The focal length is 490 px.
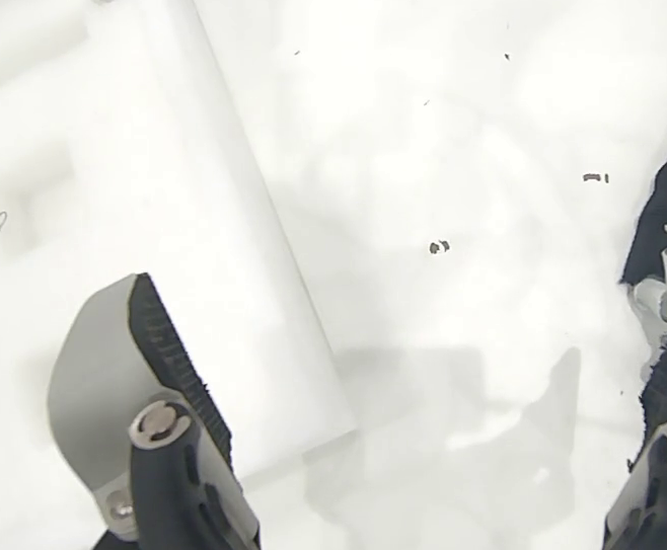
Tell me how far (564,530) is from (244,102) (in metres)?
0.261

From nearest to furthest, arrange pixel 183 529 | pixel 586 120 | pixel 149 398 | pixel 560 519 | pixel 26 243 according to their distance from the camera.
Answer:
1. pixel 183 529
2. pixel 149 398
3. pixel 560 519
4. pixel 586 120
5. pixel 26 243

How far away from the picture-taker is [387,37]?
259mm

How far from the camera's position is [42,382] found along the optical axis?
0.234m

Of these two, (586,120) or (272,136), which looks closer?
(586,120)

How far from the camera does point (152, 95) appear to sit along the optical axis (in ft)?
0.812

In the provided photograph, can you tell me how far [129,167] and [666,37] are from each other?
267mm

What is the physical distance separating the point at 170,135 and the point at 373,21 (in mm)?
121

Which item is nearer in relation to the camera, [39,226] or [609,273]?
[609,273]

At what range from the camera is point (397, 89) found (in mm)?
251

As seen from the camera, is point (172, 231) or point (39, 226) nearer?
point (172, 231)

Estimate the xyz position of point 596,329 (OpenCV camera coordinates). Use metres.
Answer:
(0.115, 0.024, 0.197)

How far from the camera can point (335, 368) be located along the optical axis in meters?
0.229

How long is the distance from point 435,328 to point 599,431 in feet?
0.277

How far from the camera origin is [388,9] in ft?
0.862

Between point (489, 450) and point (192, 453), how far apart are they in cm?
15.2

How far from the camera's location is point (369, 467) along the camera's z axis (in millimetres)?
215

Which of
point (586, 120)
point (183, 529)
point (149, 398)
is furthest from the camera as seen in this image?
point (586, 120)

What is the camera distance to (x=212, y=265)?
21.7 centimetres

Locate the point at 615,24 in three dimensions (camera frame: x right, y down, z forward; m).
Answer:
(0.141, -0.128, 0.225)

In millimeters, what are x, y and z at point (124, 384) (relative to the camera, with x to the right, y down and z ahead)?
(-38, 20, 96)

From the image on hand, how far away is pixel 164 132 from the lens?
24.1 cm

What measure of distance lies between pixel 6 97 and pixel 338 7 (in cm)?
17.8
